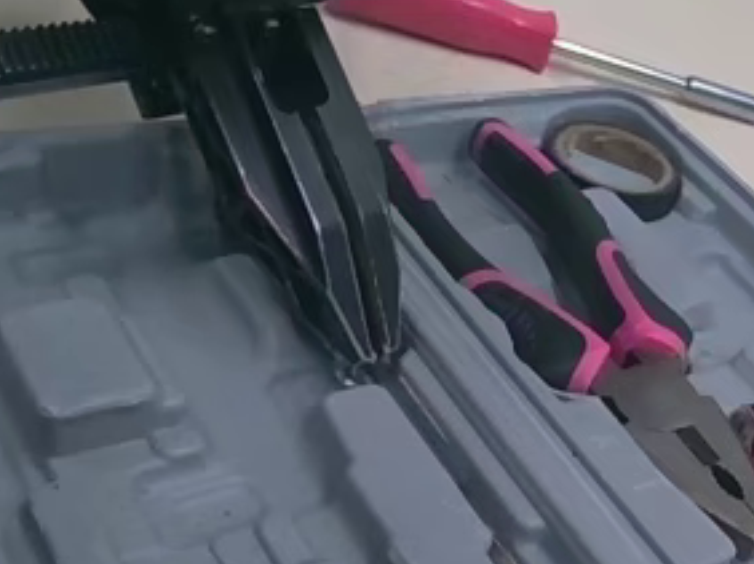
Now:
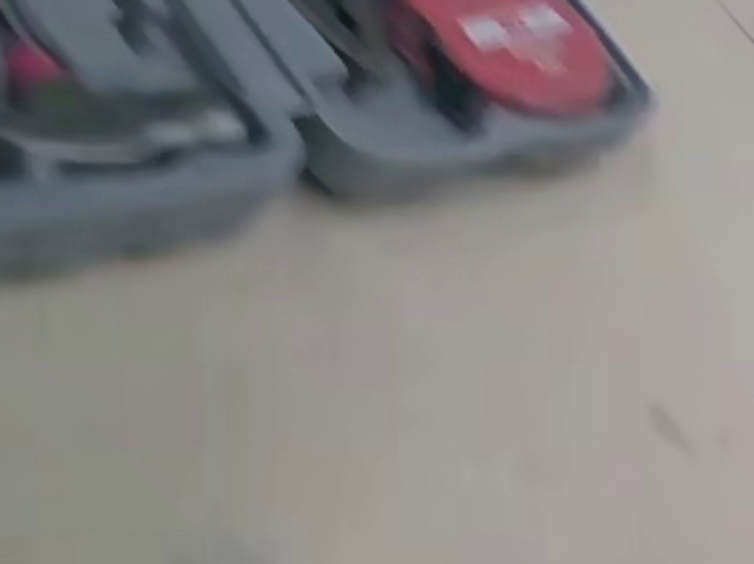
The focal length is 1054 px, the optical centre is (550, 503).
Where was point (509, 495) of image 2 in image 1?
out of view
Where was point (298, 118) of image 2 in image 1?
out of view
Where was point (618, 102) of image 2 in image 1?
out of view
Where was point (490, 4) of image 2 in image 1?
out of view
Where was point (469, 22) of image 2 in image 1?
out of view
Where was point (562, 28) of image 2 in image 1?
out of view
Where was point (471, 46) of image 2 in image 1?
out of view
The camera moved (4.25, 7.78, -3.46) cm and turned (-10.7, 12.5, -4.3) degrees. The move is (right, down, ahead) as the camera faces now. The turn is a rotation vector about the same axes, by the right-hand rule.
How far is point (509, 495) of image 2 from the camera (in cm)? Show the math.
In image 1: out of view, so can't triangulate
Estimated depth ≈ 23.6 cm
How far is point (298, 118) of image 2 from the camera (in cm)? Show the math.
In image 1: out of view, so can't triangulate
Estimated depth ≈ 24.5 cm
